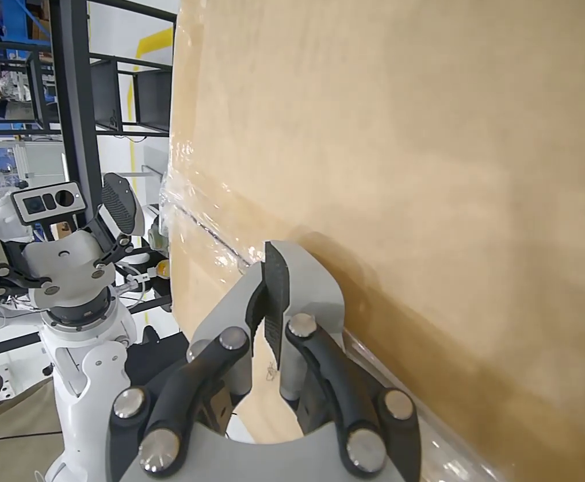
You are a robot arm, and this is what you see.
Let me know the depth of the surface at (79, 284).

It's roughly 251 mm from the lens.

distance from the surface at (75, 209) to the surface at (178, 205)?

They're about 173 mm apart.

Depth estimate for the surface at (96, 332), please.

Maybe 301 mm.

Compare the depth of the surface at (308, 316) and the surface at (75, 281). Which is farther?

The surface at (75, 281) is more distant.

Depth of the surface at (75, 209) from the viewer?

About 287 mm from the camera.

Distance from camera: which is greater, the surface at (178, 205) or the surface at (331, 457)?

The surface at (178, 205).

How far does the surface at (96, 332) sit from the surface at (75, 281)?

Just about 90 mm.

